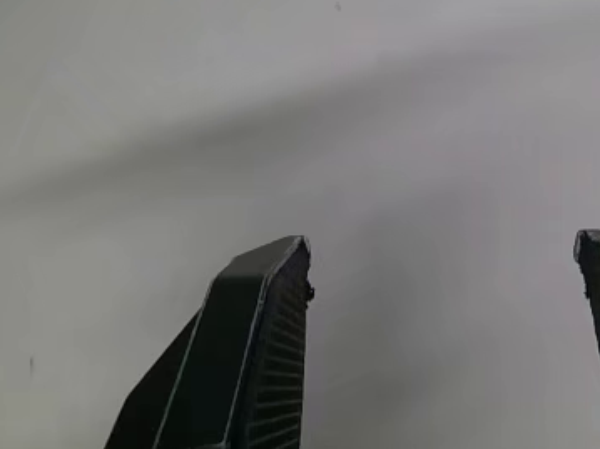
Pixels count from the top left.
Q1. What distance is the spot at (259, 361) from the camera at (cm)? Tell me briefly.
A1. Around 7.0 centimeters.

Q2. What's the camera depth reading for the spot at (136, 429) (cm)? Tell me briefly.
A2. The camera is 6.4 centimeters from the spot at (136, 429).

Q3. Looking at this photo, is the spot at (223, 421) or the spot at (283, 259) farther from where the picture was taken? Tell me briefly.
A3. The more distant is the spot at (283, 259).

